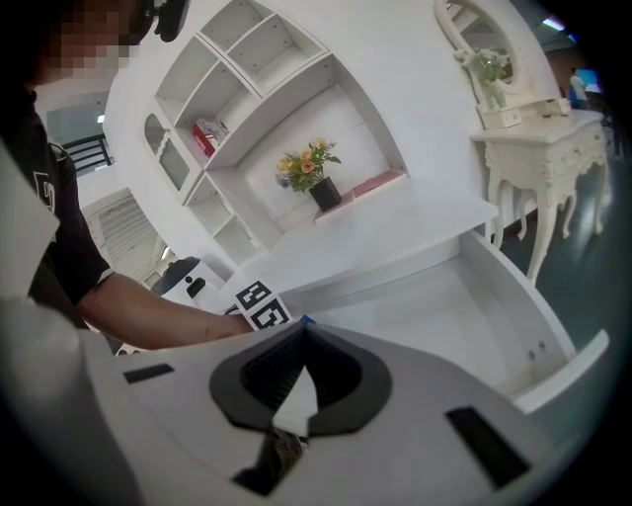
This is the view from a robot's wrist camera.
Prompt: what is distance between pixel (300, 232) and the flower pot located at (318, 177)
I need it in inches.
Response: 10.2 in.

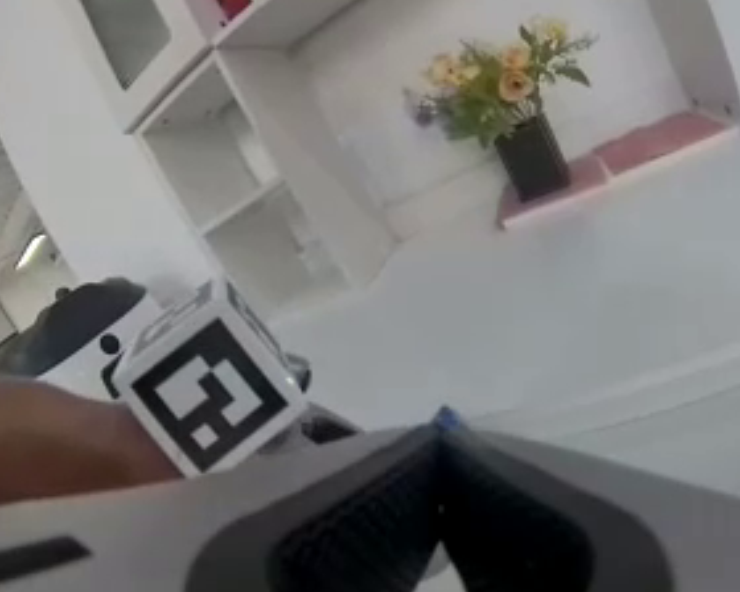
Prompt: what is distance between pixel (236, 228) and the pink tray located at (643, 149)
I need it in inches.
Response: 33.1 in.

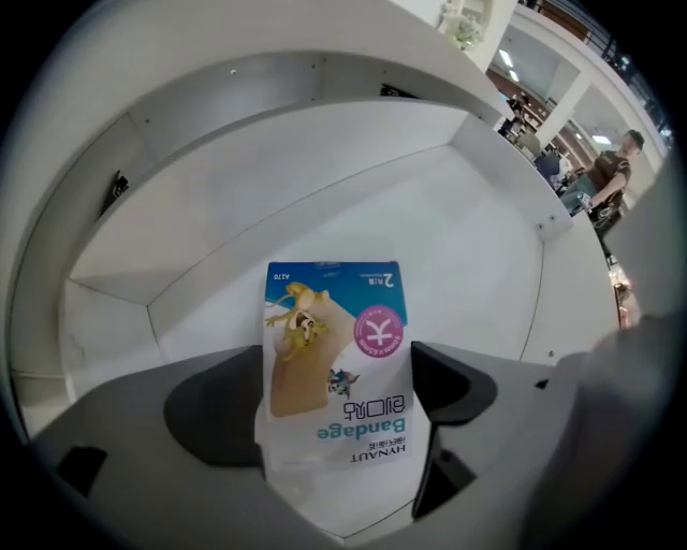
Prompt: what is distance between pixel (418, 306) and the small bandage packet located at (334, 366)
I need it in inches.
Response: 3.1 in.

